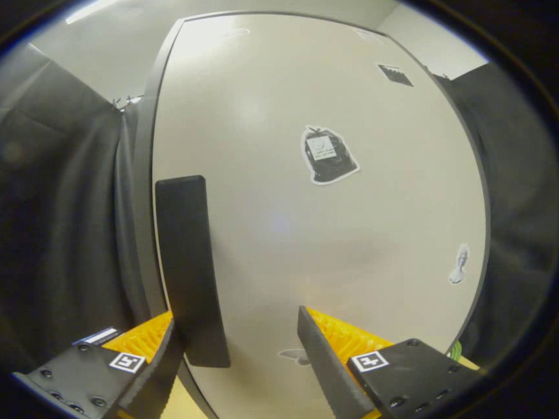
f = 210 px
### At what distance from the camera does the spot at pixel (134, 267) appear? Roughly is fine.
I'd say 66 centimeters.

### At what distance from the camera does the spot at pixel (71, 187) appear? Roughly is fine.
I'd say 49 centimeters.

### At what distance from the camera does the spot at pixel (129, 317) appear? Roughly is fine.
I'd say 60 centimeters.

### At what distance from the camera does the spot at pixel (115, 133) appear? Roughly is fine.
I'd say 72 centimeters.

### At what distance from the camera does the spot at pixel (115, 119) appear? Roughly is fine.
I'd say 71 centimeters.

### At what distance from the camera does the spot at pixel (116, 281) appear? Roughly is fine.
I'd say 61 centimeters.

